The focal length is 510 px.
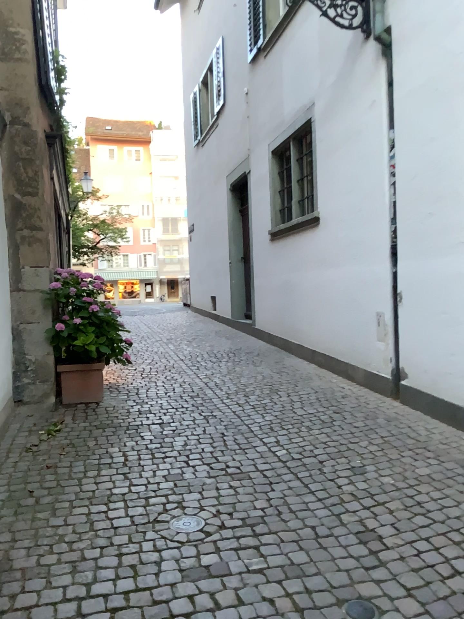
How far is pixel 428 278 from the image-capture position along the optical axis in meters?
4.26

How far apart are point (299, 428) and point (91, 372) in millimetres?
2008

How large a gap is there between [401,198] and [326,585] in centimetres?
320

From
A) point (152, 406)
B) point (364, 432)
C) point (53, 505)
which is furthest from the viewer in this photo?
point (152, 406)

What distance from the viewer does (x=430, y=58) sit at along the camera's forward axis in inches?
156

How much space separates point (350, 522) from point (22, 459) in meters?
2.24

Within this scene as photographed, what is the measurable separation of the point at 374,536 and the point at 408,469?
83 centimetres

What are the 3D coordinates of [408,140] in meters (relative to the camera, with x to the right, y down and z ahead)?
(1.46, -1.33, 4.21)

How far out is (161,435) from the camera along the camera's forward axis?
4.03 meters

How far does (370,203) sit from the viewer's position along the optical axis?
190 inches

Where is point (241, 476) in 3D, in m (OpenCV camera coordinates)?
(0.07, 1.11, 3.28)

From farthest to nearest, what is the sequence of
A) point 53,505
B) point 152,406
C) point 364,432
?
point 152,406, point 364,432, point 53,505

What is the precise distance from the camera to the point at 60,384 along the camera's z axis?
4867 mm

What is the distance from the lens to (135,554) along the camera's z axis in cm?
239

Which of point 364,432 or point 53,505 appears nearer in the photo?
point 53,505

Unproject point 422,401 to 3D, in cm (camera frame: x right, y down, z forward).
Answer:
(162, 83, 433)

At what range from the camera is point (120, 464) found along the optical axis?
345 cm

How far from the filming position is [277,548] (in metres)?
2.43

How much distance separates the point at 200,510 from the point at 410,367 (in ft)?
8.11

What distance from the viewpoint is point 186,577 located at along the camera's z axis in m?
2.20

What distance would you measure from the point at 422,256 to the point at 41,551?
348 cm

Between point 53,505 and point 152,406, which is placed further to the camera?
point 152,406
